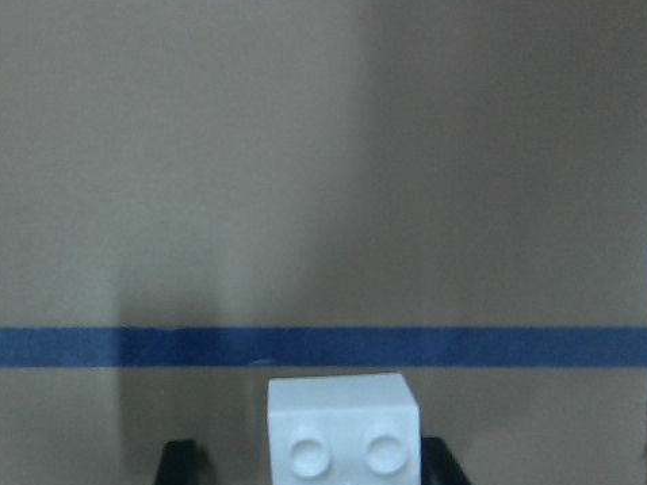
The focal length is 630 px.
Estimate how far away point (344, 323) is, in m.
0.15
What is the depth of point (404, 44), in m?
0.14
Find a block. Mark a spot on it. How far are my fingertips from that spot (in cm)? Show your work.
Where the fingertips would meet: pixel (302, 473), depth ≈ 16.0 cm
Block: pixel (345, 442), depth ≈ 13.7 cm
Forward = object depth - fingertip depth = 13.7 - 16.0 = -2.3 cm
Right of the fingertips ≈ 0.8 cm
Down from the fingertips ≈ -1.5 cm
Distance = √(forward² + right² + down²) = √((-2.3)² + 0.8² + (-1.5)²) = 2.9 cm
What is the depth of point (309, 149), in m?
0.15
